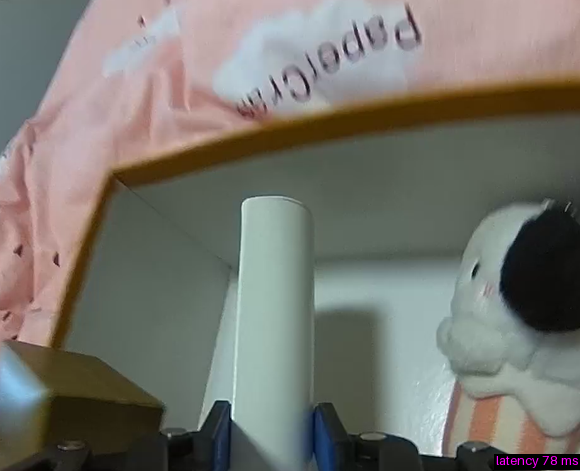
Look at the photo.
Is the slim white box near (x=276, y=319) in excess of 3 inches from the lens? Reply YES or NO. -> YES.
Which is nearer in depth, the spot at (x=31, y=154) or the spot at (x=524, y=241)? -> The spot at (x=524, y=241).
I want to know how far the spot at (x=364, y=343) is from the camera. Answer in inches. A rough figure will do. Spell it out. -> Nine inches.
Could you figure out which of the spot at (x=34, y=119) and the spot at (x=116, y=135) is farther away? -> The spot at (x=34, y=119).
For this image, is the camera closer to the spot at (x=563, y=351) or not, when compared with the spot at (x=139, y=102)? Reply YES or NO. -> YES.
